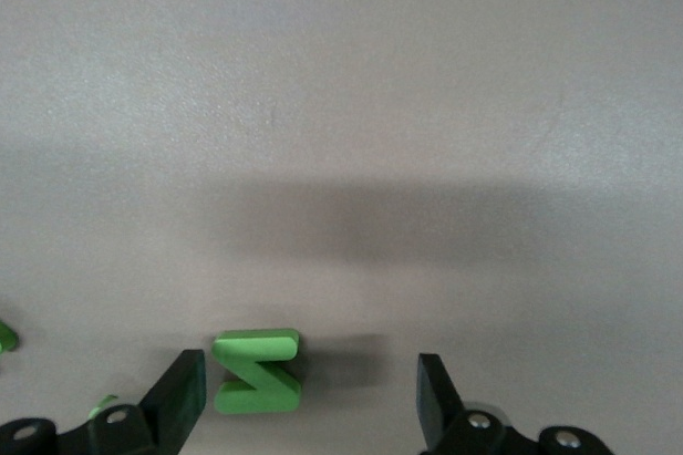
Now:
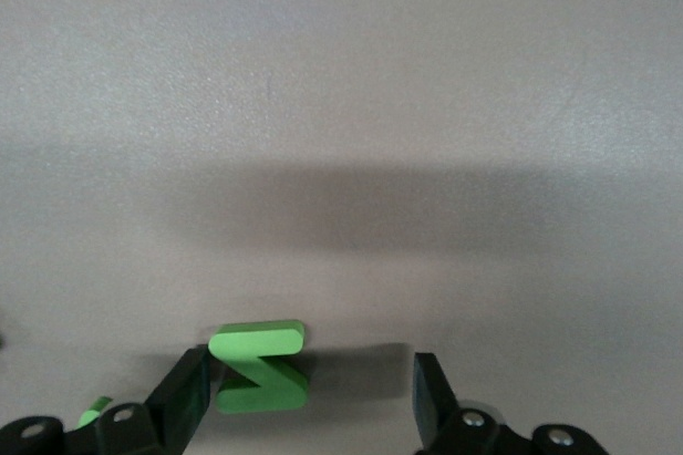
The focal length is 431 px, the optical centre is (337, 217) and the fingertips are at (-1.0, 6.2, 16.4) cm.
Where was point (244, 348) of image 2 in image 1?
[242, 353]
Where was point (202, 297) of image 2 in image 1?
[205, 305]
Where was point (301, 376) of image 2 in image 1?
[295, 381]
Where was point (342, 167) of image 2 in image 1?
[338, 189]
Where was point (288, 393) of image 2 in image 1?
[282, 396]
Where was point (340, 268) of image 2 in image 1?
[334, 282]
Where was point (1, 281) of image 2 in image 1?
[22, 285]
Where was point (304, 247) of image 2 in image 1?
[301, 262]
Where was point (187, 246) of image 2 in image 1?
[194, 258]
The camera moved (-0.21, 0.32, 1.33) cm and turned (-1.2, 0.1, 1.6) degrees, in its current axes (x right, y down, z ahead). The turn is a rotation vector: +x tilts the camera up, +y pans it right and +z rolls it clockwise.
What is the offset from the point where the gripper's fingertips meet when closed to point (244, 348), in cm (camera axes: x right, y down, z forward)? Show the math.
In image 1: (242, 353)
Lens distortion: small
Without the rotation = (242, 353) rotated by (1.2, -0.1, -1.6) degrees = (246, 346)
Parallax in x = 246 − 244 = 2 px, too small to triangulate
Depth ≈ 14.5 cm
Right of the camera = (x − centre x) × depth ÷ focal length = (244 − 337) × 14.5 ÷ 431 = -3.1 cm
Down from the camera = (y − centre y) × depth ÷ focal length = (348 − 217) × 14.5 ÷ 431 = 4.4 cm
From the fingertips = (right, down, depth) − fingertips = (-3.1, 4.4, 14.5) − (-1.0, 6.2, 16.4) = (-2.1, -1.8, -1.9) cm
Between the fingers? no
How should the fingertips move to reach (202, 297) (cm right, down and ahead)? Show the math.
In image 1: (205, 305)
Lens distortion: small
Without the rotation = (205, 305) rotated by (1.2, -0.1, -1.6) degrees = (207, 299)
Parallax in x = 207 − 202 = 5 px, too small to triangulate
Depth ≈ 15.0 cm
Right of the camera = (x − centre x) × depth ÷ focal length = (202 − 337) × 15.0 ÷ 431 = -4.7 cm
Down from the camera = (y − centre y) × depth ÷ focal length = (297 − 217) × 15.0 ÷ 431 = 2.8 cm
From the fingertips = (right, down, depth) − fingertips = (-4.7, 2.8, 15.0) − (-1.0, 6.2, 16.4) = (-3.7, -3.4, -1.4) cm
Between the fingers? no
